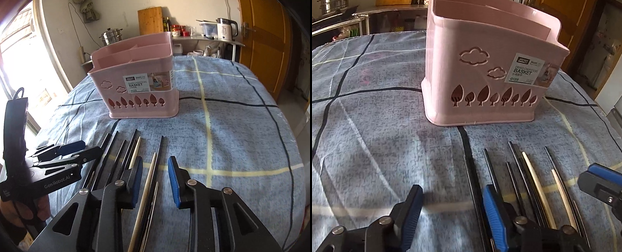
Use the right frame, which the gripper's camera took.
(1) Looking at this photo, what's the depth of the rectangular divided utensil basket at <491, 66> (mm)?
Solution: 140 mm
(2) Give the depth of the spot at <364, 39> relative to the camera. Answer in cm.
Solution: 33.2 cm
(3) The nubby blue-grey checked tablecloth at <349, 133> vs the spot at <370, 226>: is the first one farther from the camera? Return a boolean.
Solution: true
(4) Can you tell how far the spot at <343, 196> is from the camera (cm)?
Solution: 9.6 cm
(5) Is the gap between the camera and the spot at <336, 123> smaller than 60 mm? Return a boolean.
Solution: false
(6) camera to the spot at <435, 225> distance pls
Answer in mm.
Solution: 102 mm
